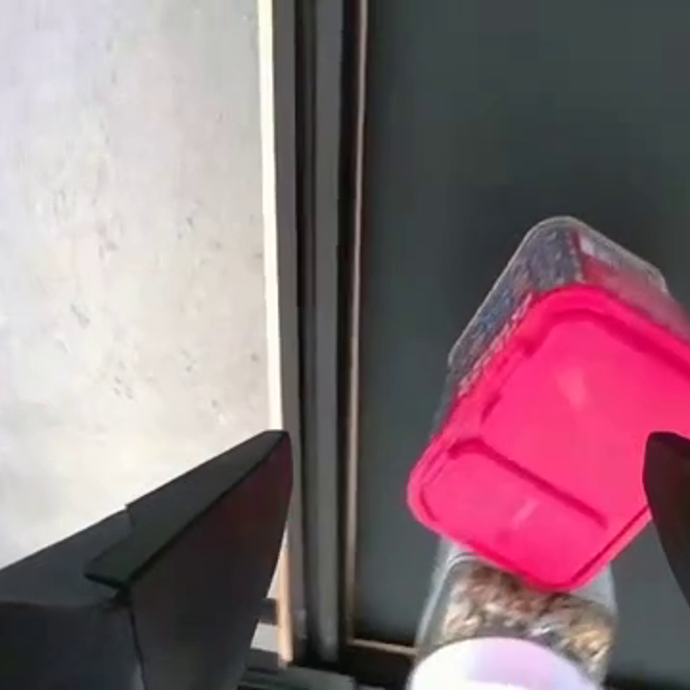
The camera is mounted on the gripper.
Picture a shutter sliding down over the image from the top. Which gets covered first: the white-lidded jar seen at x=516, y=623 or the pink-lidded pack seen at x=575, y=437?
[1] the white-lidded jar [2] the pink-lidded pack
2
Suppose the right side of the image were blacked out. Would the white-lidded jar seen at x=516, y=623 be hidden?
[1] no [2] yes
2
